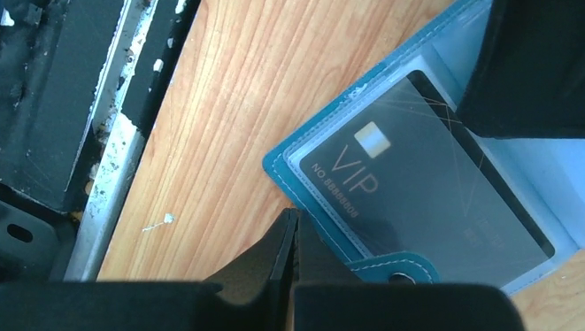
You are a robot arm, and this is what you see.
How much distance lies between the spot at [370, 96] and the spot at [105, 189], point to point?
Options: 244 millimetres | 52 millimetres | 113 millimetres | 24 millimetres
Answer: 113 millimetres
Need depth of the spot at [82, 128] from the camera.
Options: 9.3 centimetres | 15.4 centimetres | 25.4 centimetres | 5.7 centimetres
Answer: 15.4 centimetres
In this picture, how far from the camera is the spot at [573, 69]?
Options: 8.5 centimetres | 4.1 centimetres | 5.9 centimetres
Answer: 8.5 centimetres
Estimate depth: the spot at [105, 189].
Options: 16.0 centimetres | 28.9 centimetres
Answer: 16.0 centimetres
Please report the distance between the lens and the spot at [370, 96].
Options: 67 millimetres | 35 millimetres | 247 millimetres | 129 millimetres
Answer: 129 millimetres
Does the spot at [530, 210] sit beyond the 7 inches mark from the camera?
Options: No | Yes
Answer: No
